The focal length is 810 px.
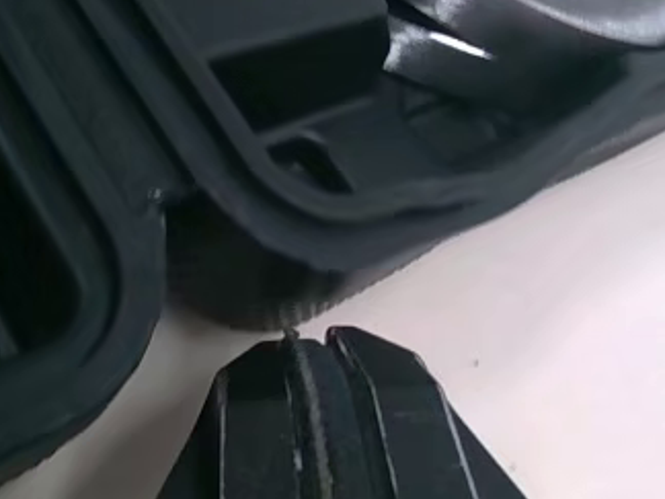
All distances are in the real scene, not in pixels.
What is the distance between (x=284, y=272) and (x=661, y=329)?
92mm

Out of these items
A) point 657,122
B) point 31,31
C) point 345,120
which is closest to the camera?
point 31,31

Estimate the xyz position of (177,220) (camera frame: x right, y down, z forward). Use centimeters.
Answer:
(-1.8, -0.3, 9.2)

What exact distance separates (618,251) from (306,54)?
8.0cm

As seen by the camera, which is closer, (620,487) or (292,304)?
(292,304)

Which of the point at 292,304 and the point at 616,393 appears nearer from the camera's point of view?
the point at 292,304

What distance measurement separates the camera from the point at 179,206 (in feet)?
0.294

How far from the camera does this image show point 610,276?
15.6 cm

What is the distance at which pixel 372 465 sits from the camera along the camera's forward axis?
6.7 cm

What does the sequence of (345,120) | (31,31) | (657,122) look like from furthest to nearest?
(657,122)
(345,120)
(31,31)

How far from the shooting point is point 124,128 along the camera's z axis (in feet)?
0.295

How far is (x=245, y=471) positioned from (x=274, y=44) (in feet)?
0.200

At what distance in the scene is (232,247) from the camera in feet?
0.303

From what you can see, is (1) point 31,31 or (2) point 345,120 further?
(2) point 345,120

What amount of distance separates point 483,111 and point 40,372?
9.3 cm

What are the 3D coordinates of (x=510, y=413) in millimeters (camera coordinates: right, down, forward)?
(28, 26, 129)

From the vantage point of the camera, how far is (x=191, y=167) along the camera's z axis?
8.9cm

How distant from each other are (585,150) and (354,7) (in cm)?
4.2

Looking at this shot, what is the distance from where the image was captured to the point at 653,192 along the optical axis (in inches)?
6.90

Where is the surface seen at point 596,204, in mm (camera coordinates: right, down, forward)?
(52, -9, 165)

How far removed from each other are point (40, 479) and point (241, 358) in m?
0.031

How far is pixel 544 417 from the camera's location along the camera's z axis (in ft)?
0.432

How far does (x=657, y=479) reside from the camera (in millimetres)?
137
